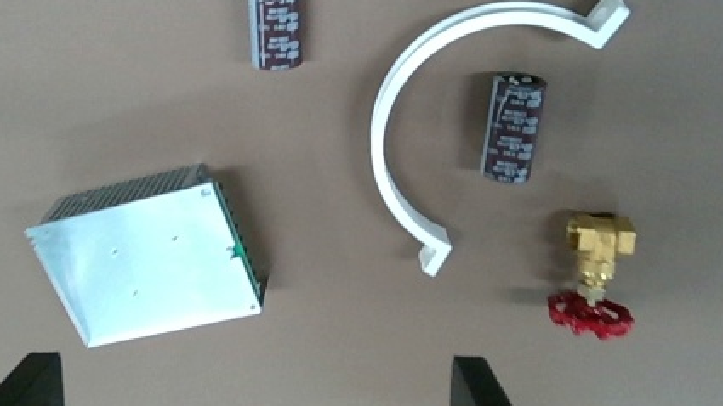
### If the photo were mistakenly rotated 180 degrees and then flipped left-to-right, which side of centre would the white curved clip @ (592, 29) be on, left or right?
right

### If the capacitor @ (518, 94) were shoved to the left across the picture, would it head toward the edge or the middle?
the middle

